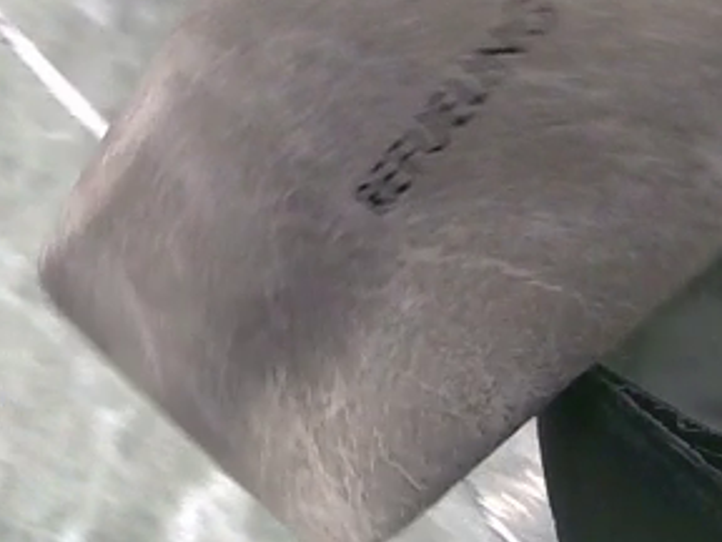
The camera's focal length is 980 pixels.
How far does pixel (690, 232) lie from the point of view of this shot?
I'd estimate 10.5 cm.

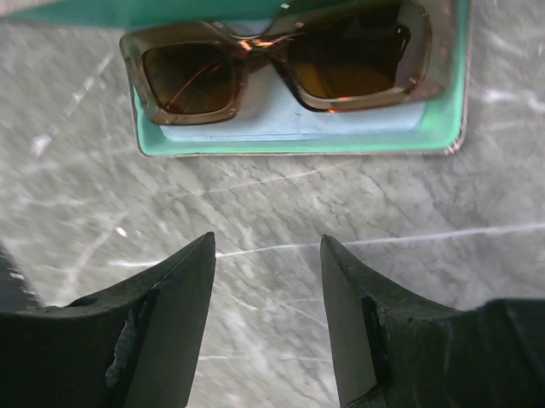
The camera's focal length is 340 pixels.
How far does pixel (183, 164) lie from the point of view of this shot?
I'd estimate 20.0 cm.

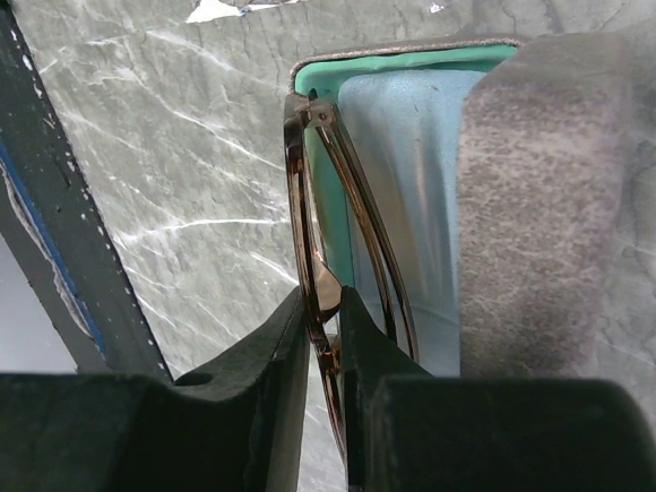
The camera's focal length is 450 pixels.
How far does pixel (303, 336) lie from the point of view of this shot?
I'd estimate 12.0 cm.

